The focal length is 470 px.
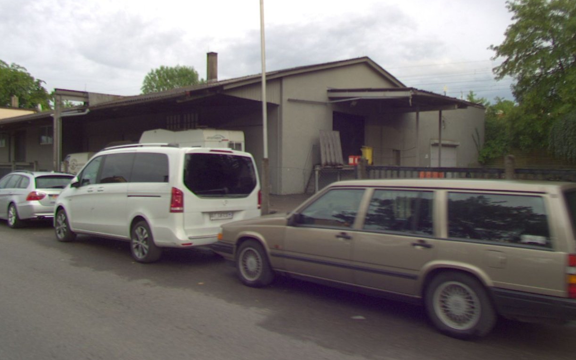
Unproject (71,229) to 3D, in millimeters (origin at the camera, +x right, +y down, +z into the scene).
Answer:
(-4301, 943, 9633)

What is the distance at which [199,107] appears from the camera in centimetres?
2416

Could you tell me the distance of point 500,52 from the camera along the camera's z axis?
3578cm

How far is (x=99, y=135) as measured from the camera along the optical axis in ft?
105

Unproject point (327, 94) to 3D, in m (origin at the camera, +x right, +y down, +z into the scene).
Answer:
(1.90, -3.96, 22.29)

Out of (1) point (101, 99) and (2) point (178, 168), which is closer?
(2) point (178, 168)

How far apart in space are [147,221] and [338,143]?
50.4ft

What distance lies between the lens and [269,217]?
649 cm

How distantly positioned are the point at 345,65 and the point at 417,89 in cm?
475

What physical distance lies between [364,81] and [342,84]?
1929 mm

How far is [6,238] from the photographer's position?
10557mm

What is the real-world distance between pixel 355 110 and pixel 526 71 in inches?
639

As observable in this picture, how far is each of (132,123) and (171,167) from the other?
76.5ft

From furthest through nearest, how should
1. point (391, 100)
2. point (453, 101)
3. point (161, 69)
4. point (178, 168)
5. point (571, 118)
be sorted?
point (161, 69) > point (571, 118) > point (391, 100) > point (453, 101) > point (178, 168)

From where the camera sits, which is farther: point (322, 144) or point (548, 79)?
point (548, 79)

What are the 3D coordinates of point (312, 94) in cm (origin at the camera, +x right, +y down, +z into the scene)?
(113, -382, 2154)

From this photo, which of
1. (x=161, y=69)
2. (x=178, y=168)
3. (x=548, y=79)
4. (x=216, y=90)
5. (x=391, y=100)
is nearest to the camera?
(x=178, y=168)

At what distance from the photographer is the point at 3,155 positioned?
40810 millimetres

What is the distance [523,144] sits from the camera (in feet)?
126

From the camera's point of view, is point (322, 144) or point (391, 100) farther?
point (391, 100)

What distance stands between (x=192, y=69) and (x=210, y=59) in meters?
29.8

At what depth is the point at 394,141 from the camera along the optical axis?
87.7ft

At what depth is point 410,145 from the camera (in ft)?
92.4
